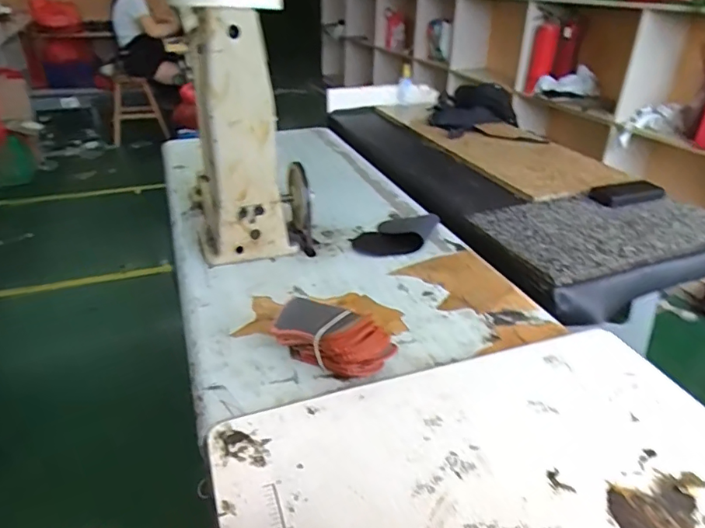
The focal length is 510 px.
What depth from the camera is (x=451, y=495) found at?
18.62 inches

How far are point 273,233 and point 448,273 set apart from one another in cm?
31.6

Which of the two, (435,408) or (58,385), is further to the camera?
(58,385)

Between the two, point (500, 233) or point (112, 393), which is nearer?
point (500, 233)

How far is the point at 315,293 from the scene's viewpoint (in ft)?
2.68

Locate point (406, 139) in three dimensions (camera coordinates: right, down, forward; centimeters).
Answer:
(17.7, -40.6, 165.0)

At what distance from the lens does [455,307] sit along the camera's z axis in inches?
30.85

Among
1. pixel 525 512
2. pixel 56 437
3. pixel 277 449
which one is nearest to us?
pixel 525 512

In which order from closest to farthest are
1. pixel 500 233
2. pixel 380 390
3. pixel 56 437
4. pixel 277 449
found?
pixel 277 449 → pixel 380 390 → pixel 500 233 → pixel 56 437

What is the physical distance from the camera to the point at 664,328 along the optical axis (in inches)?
84.77

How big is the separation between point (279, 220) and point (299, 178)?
8.8cm

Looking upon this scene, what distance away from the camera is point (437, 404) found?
568 mm

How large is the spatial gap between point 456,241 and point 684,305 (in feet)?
5.63

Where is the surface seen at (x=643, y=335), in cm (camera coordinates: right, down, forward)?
(102.1, 25.2, 176.7)

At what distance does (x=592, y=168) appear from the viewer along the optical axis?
51.83 inches

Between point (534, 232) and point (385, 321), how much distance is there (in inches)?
16.77

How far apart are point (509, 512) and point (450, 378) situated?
17.3cm

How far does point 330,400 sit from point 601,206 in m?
0.84

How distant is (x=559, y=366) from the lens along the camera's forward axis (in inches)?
24.78

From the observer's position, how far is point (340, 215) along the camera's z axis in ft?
3.47

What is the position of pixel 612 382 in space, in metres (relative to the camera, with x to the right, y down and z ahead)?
(0.313, 0.142, 0.606)

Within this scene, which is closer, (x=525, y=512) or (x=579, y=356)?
(x=525, y=512)

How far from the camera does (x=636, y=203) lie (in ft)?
3.65
